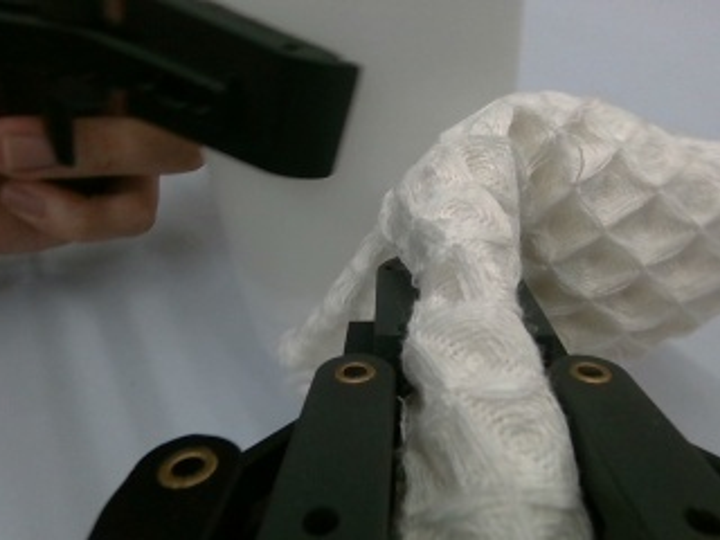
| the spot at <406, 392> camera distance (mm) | 78 |
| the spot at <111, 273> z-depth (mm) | 225 |
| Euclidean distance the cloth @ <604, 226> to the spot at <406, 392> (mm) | 62 |
